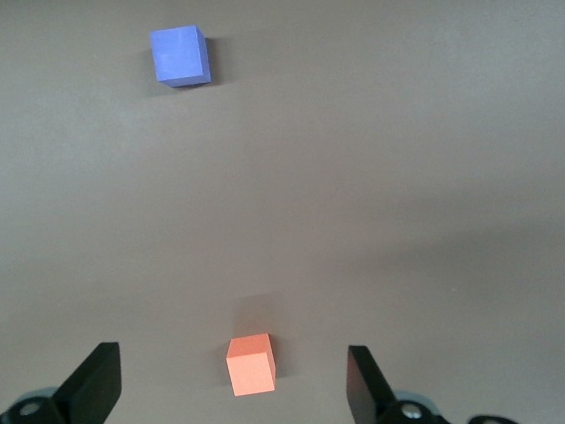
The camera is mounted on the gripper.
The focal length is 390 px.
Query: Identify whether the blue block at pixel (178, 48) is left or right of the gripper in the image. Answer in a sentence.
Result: With the gripper as reference, the blue block at pixel (178, 48) sits to the left.
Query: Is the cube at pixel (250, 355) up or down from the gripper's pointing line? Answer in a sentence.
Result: In the end effector's frame, the vertical direction toward the cube at pixel (250, 355) is down.
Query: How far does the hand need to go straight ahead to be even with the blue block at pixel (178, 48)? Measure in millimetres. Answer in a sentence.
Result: The along-axis distance from the fingertips to the blue block at pixel (178, 48) works out to 344 millimetres.
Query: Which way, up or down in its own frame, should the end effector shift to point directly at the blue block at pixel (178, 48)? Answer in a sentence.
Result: In the tool frame, pointing straight at the blue block at pixel (178, 48) requires the gripper to move up.
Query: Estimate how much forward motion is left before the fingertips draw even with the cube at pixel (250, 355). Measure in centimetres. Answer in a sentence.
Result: In the pointing direction, the distance still to close between the jaws and the cube at pixel (250, 355) is 37.6 centimetres.
